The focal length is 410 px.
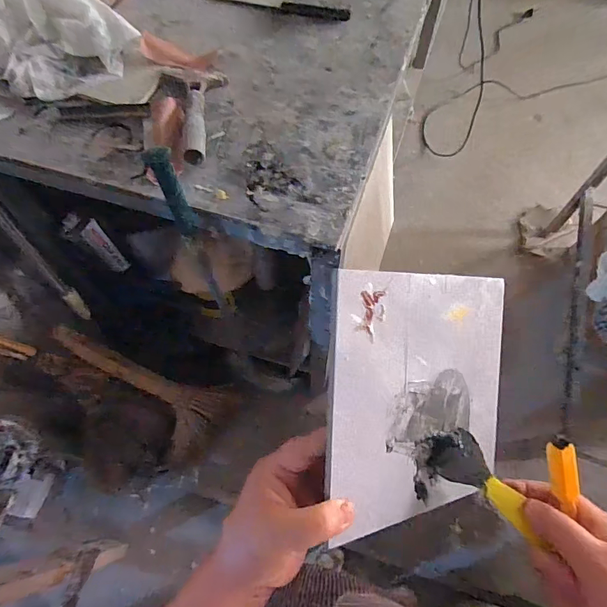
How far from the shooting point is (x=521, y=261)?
4.267 ft

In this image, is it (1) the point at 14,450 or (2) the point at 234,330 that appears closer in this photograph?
(1) the point at 14,450

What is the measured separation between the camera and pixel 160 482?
1139mm

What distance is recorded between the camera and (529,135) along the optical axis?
1.512 metres

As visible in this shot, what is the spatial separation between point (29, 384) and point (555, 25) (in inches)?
87.08

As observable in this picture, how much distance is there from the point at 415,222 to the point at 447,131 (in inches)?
17.31

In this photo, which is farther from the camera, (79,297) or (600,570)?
(79,297)

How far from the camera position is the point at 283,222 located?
502mm

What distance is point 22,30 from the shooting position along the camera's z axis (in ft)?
1.835

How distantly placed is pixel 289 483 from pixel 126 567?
107.0 centimetres

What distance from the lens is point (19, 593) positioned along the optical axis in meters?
0.737

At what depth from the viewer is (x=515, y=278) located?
1.239 m

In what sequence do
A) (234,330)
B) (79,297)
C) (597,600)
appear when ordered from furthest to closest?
(234,330) > (79,297) > (597,600)

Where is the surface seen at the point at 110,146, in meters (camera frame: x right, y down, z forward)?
(-0.262, -0.213, 0.553)

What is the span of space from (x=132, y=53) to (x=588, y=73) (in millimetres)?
1718

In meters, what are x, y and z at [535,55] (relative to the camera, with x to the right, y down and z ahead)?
(0.942, -1.004, 1.649)

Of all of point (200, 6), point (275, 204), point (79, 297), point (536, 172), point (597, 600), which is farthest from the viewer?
point (536, 172)

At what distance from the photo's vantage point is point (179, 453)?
1.118 metres

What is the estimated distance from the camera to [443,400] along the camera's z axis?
0.349 metres

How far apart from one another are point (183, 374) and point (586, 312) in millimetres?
1014

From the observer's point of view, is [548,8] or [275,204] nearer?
[275,204]

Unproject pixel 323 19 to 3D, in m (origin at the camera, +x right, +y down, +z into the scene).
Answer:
(0.033, -0.464, 0.665)

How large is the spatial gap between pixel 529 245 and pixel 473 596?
1.038m
